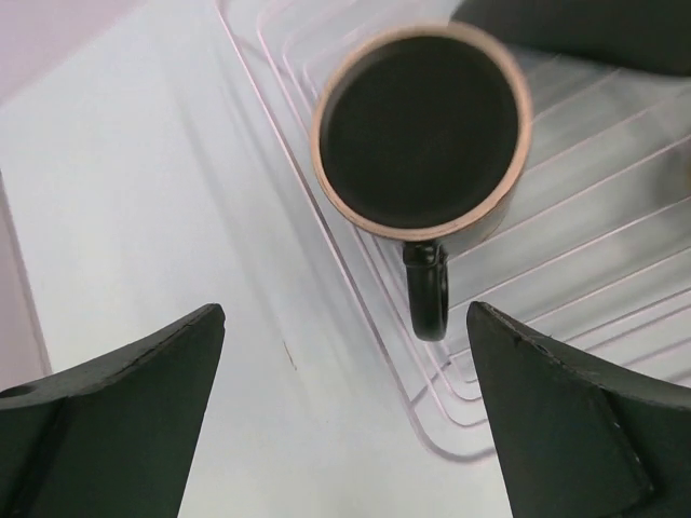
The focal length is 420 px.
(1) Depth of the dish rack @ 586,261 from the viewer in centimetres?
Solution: 28.5 cm
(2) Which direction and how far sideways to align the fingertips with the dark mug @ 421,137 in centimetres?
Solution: 3.6 cm to the right
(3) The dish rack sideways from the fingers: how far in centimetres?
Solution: 16.4 cm to the right
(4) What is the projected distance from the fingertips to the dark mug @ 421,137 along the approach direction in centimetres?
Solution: 9.1 cm
